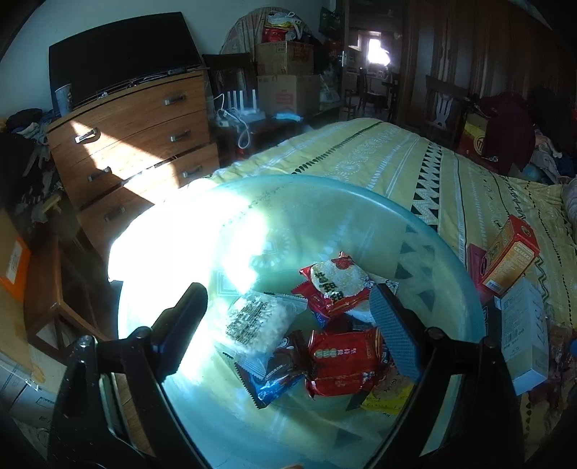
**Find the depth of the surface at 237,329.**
212 millimetres.

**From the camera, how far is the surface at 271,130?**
1238 millimetres.

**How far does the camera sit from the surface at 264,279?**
308 millimetres.

